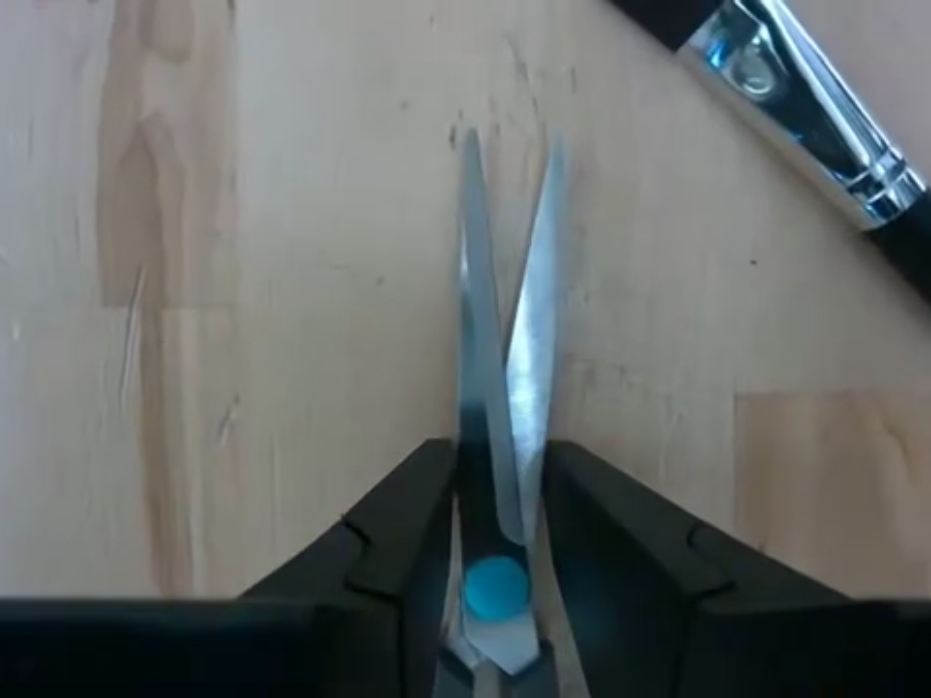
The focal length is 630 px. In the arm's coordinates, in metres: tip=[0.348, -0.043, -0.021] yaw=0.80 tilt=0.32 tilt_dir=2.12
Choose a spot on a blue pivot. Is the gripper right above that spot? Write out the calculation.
Blue pivot: at (497, 588)
Spot straight below the gripper: (501, 465)
Gap right in the image ≈ -0.002 m
Gap up in the image ≈ -0.018 m
Image right, in the arm's axes = (cos(yaw), sin(yaw)) = (cos(0.80), sin(0.80)) = (0.697, 0.717)
Image up, in the arm's axes = (-sin(yaw), cos(yaw)) = (-0.717, 0.697)
Move = gap right × image right + gap up × image up = -0.002 × (0.697, 0.717) + (-0.018) × (-0.717, 0.697) = (0.012, -0.014) m
Target = tip + move = (0.348, -0.043) + (0.012, -0.014) = (0.360, -0.057) m
Distance to move = √(0.012² + (-0.014)²) = 0.018 m
Lined up (within 0.02 m)? 0.018 < 0.02, so yes
